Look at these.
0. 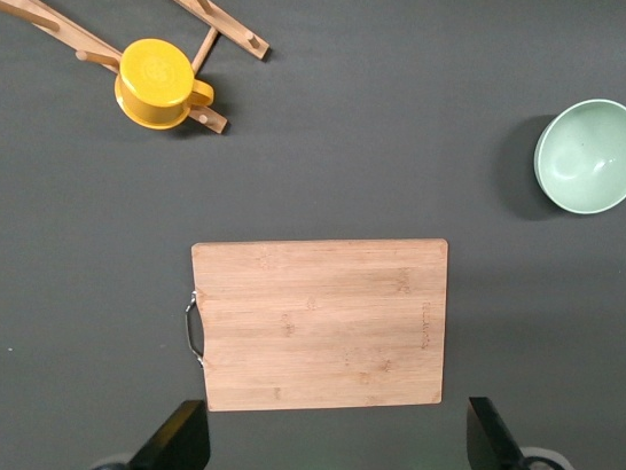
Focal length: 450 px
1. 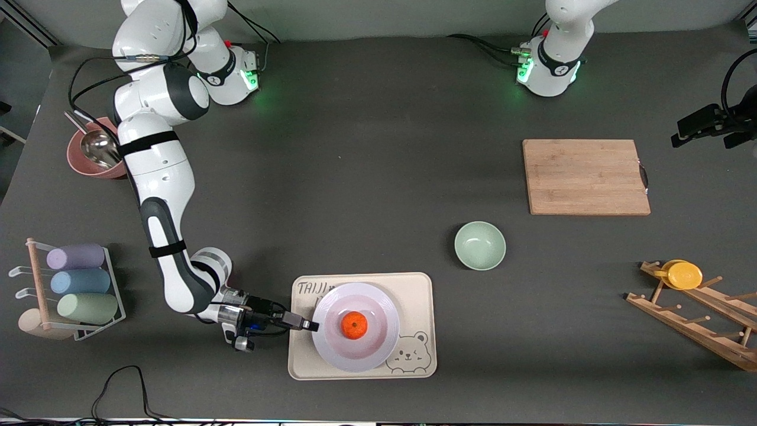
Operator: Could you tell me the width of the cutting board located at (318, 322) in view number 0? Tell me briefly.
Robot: Something like 13.0 in.
